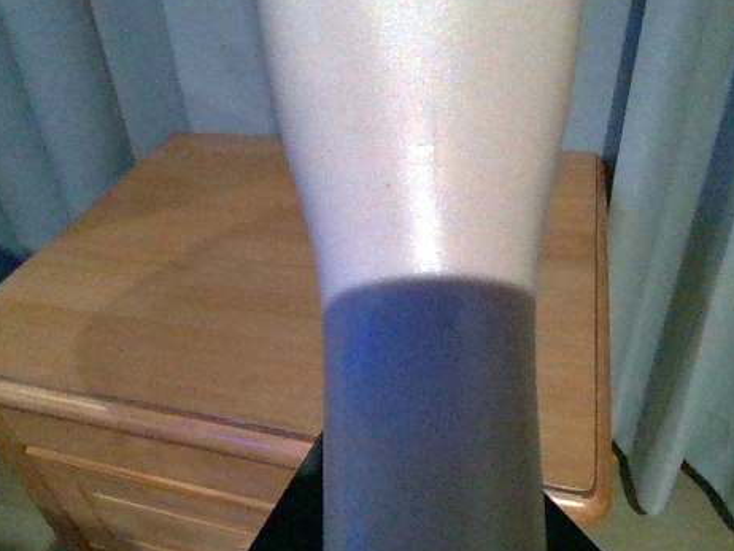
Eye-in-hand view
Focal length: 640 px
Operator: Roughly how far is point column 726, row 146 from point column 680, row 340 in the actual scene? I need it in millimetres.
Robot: 214
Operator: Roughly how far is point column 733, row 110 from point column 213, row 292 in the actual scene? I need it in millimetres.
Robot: 491
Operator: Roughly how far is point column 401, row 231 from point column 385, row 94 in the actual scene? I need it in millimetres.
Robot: 15
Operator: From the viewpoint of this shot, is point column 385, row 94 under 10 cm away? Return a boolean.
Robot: True
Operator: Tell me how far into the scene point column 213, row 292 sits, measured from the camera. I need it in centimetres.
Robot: 50.4
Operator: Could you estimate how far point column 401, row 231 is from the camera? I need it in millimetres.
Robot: 68
